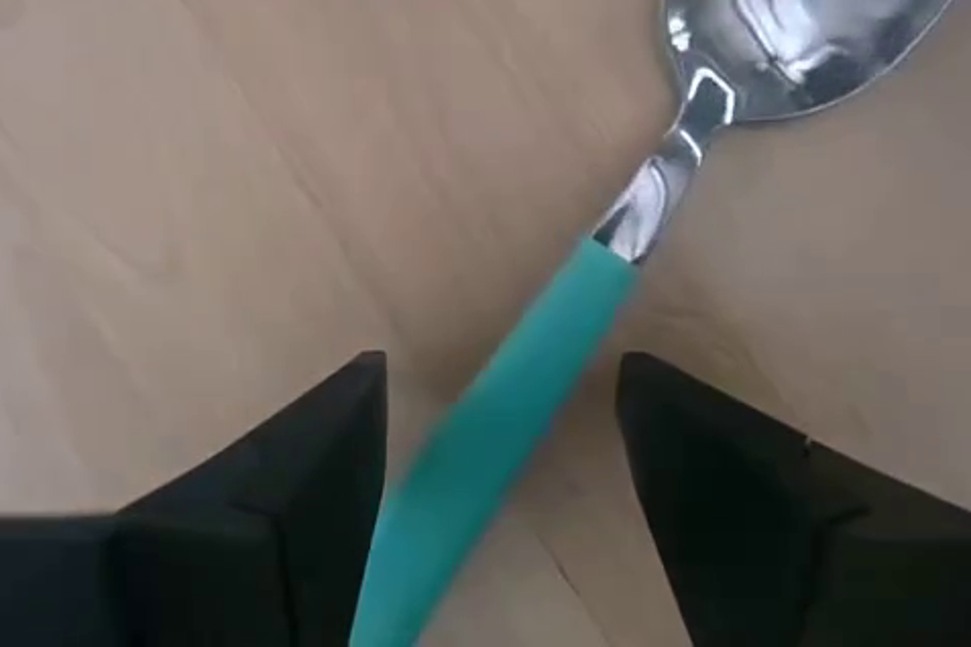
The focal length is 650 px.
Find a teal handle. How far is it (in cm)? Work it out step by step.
Position in the image: (436, 515)
Edge pixels: (441, 422), (518, 471)
Size in pixels = √((518 − 441)² + (471 − 422)²) = 91 px
Actual size ≈ 1.4 cm
Depth = focal length × actual size / size in pixels = 650 × 1.4 / 91 = 10.0 cm
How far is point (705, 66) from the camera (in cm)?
9.7
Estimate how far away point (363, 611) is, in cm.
10.2
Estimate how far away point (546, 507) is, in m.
0.107
